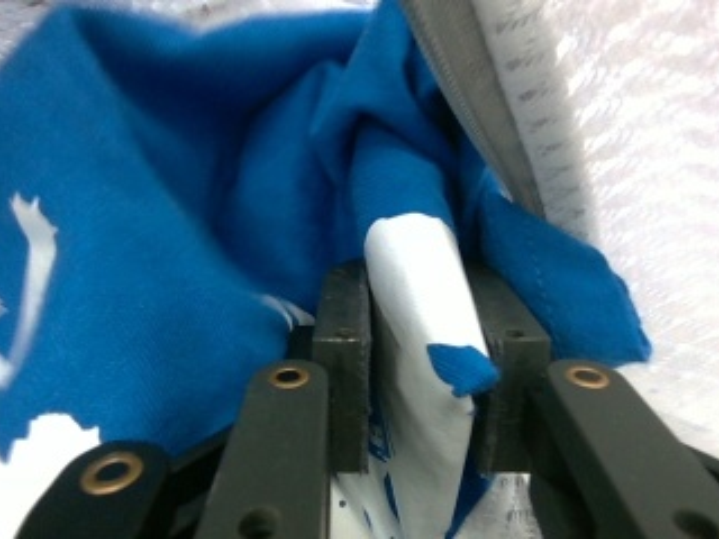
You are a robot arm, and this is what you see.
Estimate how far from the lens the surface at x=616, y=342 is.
8 centimetres.
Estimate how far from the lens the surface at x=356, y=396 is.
7 centimetres.
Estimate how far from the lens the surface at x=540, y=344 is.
7 centimetres.
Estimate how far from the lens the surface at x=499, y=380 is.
7 centimetres.
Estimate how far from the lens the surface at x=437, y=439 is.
7 centimetres.
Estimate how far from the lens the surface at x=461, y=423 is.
7 centimetres.
